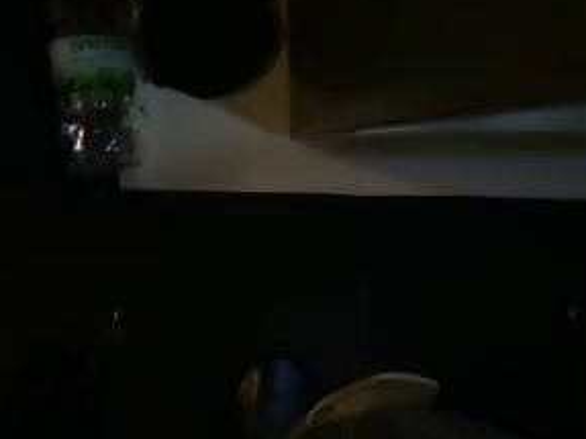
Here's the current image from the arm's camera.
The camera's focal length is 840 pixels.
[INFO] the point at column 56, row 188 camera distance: 56cm
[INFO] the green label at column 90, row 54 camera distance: 55cm
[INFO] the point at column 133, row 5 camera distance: 56cm
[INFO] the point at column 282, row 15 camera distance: 60cm
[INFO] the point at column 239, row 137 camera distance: 59cm
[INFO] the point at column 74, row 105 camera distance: 55cm
